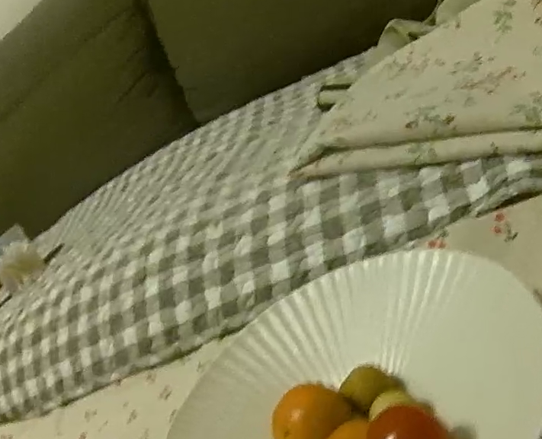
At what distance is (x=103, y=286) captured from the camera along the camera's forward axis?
20.85 inches

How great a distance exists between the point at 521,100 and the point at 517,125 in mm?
27

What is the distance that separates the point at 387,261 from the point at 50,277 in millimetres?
475

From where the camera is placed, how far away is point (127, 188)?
2.869 feet

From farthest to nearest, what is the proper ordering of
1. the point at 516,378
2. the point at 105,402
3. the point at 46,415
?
the point at 46,415
the point at 105,402
the point at 516,378

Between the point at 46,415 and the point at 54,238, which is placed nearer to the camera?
the point at 46,415

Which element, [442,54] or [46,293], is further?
[46,293]

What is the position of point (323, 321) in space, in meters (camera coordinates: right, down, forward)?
(0.031, 0.060, 0.331)

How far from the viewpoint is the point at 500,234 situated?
1.033ft

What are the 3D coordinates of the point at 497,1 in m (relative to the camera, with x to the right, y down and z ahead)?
(0.197, -0.210, 0.468)

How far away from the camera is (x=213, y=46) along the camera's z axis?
919 mm

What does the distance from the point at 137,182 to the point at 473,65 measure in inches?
22.01

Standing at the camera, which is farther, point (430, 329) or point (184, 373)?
point (184, 373)

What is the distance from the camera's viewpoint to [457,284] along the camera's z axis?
0.278 metres

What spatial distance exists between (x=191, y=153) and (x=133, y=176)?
14.7cm

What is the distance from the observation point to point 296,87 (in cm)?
82.5

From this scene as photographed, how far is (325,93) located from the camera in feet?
2.063

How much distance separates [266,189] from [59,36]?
782 millimetres

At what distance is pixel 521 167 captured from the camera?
13.05 inches

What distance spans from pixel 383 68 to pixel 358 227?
241mm

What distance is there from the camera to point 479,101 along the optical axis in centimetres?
39.0

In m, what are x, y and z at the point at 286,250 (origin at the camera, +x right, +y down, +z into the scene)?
(0.011, 0.023, 0.420)

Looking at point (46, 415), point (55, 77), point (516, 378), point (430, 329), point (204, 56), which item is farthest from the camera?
point (55, 77)
